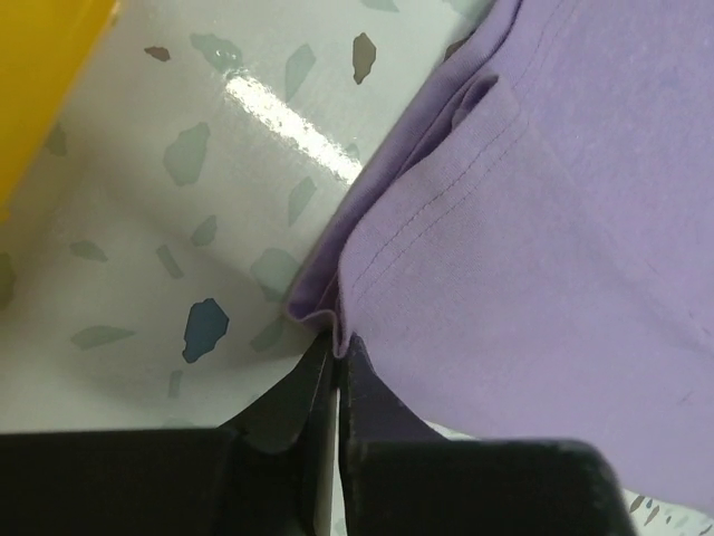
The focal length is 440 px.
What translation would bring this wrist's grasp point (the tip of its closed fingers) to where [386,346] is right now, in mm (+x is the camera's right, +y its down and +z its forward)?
(16, 3, 9)

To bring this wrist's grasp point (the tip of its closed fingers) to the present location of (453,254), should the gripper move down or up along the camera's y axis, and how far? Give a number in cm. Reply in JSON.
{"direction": "up", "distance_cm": 3.1}

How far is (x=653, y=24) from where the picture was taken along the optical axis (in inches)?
6.16

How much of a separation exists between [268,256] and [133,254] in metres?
0.04

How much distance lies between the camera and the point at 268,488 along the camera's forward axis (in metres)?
0.05

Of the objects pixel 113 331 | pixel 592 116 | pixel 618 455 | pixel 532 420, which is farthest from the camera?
pixel 618 455

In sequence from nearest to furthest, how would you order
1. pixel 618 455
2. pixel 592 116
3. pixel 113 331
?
pixel 113 331 → pixel 592 116 → pixel 618 455

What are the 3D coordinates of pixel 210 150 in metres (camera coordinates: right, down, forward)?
(-0.040, -0.032, 0.114)

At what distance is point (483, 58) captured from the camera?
5.20 inches

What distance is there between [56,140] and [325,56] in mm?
69

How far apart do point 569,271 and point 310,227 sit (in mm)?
113

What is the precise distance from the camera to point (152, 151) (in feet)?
0.35

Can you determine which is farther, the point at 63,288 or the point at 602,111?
the point at 602,111

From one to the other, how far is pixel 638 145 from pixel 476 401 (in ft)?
0.41

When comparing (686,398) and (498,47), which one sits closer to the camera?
(498,47)

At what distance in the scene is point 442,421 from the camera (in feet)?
0.61

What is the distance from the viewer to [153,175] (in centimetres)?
11.0

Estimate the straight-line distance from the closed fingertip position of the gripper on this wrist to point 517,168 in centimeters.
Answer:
8.6

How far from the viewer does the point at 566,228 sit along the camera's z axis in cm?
17.0

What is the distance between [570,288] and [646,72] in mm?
88

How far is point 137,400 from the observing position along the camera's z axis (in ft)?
0.43

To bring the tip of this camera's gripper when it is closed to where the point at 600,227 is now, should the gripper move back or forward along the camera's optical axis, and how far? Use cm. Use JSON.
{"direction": "forward", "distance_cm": 3.2}

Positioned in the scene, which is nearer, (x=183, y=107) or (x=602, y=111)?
(x=183, y=107)

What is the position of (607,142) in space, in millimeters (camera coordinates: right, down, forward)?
(95, -50, 168)

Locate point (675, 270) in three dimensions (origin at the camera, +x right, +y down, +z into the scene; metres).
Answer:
(0.158, 0.000, 0.218)

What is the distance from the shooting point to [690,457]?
311mm

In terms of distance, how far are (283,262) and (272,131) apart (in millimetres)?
39
